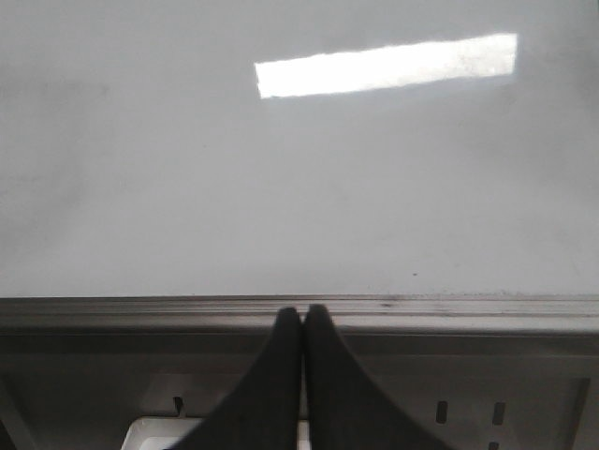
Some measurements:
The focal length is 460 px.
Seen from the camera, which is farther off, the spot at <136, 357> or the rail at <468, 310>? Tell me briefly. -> That would be the spot at <136, 357>.
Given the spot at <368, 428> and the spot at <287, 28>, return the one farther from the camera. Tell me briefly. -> It would be the spot at <287, 28>.
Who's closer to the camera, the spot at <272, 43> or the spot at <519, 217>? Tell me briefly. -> Looks like the spot at <519, 217>.
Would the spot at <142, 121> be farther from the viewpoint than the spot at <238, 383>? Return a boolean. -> true
